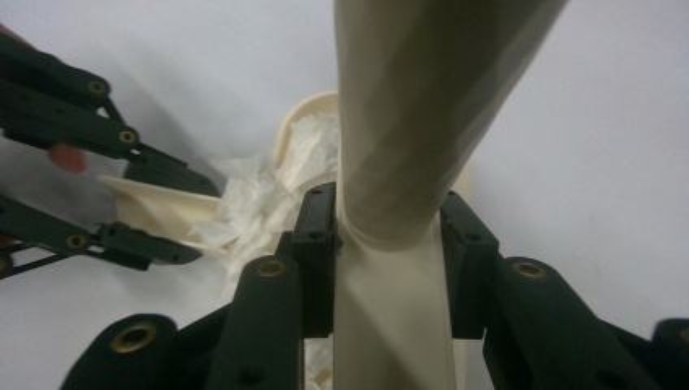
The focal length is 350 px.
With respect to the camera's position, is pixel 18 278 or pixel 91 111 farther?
pixel 18 278

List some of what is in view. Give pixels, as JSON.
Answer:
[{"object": "cream tool handle", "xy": [421, 104]}]

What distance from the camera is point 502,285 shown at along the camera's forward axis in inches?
2.72

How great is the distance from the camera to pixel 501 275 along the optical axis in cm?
7.1

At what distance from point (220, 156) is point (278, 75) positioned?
0.07 metres

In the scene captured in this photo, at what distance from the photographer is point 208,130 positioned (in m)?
0.21

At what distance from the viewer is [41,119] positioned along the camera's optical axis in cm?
12.6

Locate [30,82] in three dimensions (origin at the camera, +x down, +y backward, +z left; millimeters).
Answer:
(-43, -132, 118)

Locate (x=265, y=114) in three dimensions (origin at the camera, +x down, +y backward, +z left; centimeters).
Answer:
(-5.0, -21.5, 4.7)

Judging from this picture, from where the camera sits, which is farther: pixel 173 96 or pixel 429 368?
pixel 173 96

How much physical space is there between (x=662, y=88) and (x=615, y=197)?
3.47 inches

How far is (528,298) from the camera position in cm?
6.3

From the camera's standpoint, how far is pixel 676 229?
0.592 feet

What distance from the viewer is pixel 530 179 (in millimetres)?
193

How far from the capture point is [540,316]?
0.06 m

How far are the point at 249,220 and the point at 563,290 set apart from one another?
0.368 feet

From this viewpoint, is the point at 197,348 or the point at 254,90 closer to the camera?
the point at 197,348
